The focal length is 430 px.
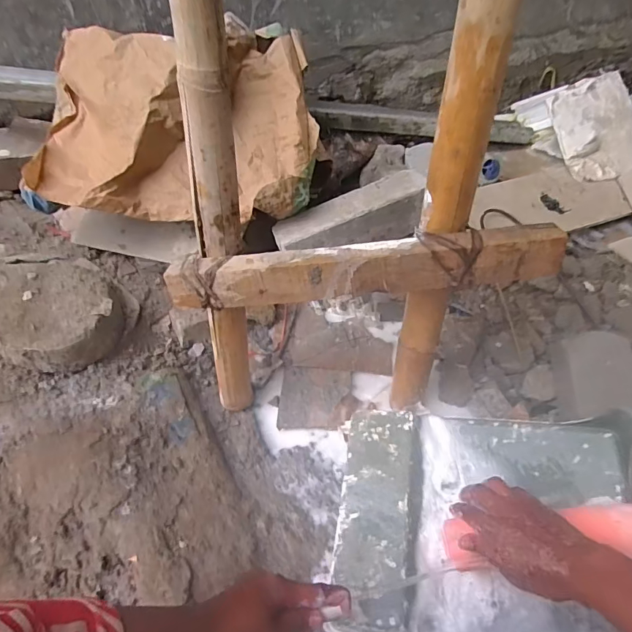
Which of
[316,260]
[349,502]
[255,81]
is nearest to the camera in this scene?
[316,260]

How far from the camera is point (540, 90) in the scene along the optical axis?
1128 mm

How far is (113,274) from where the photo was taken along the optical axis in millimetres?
873

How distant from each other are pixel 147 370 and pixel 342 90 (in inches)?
31.99

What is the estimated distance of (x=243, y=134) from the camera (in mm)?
829

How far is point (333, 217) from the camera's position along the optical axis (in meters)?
0.822

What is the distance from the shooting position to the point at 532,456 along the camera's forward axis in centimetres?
57.2

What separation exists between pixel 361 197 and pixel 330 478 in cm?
51.4

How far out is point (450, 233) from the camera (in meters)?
0.510

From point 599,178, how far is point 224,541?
105.1 centimetres

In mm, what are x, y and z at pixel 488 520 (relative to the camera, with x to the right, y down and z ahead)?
(186, 220, 465)

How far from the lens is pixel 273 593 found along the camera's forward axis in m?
0.392

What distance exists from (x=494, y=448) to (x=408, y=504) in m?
0.143

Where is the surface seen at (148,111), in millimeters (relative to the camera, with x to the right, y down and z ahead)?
(-283, -344, 728)

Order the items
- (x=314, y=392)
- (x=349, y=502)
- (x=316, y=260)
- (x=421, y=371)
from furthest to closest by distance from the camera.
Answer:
1. (x=314, y=392)
2. (x=421, y=371)
3. (x=349, y=502)
4. (x=316, y=260)

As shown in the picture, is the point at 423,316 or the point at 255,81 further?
the point at 255,81

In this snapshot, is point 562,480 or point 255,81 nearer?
point 562,480

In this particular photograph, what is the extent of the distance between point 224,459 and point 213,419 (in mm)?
79

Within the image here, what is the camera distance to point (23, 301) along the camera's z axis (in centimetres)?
73.8

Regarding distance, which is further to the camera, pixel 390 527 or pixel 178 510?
pixel 178 510

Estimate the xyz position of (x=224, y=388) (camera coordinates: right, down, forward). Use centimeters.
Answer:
(-14.7, 11.7, 69.7)

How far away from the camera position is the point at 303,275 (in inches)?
20.24

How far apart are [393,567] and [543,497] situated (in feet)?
0.697
